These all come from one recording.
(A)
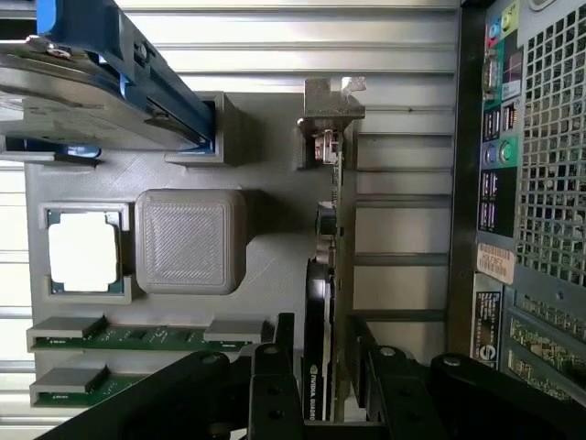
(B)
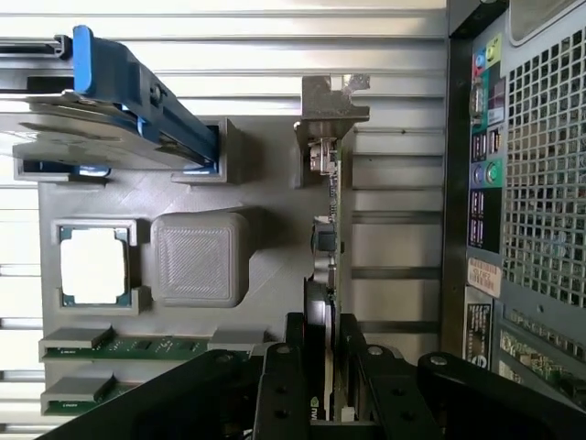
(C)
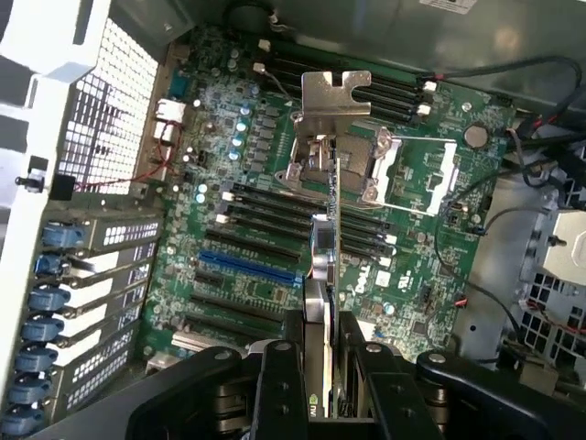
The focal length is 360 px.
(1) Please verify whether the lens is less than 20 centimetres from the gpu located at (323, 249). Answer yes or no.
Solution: yes
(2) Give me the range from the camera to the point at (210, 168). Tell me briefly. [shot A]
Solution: The point at (210, 168) sits about 23.2 centimetres away.
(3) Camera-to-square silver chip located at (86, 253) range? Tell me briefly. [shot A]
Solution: It's 22.4 centimetres away.
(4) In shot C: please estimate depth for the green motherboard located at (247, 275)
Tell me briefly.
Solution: Roughly 33.5 centimetres.
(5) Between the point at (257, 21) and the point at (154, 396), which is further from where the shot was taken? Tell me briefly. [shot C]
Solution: the point at (257, 21)
